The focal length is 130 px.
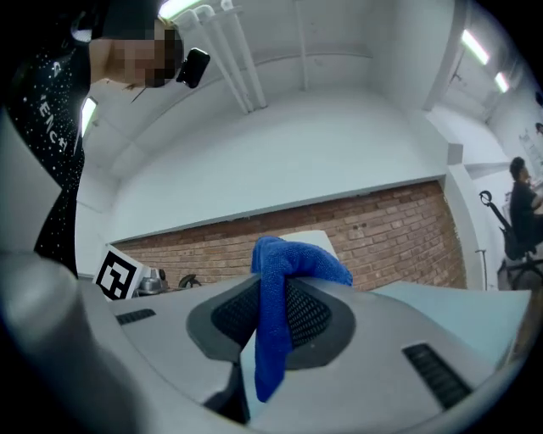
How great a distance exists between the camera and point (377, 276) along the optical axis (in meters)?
0.684

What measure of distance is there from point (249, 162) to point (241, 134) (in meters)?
0.485

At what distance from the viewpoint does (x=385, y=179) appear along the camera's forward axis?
0.766 meters

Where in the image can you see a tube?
[182, 8]

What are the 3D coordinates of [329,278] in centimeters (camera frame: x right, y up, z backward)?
(4.8, -5.5, -9.6)

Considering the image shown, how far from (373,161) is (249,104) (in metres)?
1.549

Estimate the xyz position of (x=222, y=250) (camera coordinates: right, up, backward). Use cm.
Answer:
(-42.4, -31.2, -101.1)

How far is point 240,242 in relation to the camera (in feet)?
3.276

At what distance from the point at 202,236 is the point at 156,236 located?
826 millimetres

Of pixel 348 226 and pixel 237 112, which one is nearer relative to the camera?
pixel 348 226

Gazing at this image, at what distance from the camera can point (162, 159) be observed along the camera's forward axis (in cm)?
159.7

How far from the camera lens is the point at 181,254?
3.590 feet

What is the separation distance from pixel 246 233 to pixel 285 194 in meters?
0.441

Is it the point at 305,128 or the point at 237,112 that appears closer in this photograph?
the point at 305,128

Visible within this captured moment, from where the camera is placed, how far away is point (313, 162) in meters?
0.940

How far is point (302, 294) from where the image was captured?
0.076m

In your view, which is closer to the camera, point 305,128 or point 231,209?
point 231,209

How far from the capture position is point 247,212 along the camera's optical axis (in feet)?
3.060
